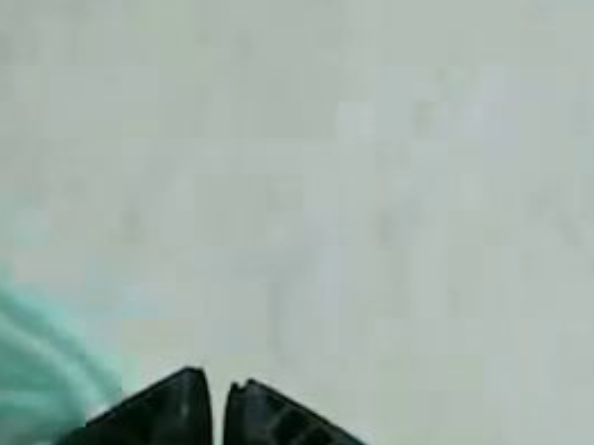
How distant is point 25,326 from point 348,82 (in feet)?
0.305

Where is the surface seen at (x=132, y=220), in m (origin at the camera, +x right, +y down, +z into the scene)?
(-0.035, 0.000, 0.216)

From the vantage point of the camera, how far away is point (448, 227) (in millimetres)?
230

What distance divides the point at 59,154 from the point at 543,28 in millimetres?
122

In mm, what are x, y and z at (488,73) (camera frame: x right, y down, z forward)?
(46, -36, 248)

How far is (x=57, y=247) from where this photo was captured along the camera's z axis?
211mm

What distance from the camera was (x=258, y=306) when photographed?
214 mm

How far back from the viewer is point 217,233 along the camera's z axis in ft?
0.718

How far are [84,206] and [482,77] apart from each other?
0.100 meters

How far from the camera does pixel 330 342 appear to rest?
8.42 inches

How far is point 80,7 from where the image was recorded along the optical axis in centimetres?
23.3

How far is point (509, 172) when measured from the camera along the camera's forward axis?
0.238 m

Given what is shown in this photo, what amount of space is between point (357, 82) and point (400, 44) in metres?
0.016

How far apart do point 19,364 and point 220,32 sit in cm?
9.0

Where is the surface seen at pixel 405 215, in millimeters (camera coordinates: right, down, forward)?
(24, -1, 229)

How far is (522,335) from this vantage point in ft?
0.731

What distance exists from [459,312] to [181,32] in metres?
0.090

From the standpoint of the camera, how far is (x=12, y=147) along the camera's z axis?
218mm
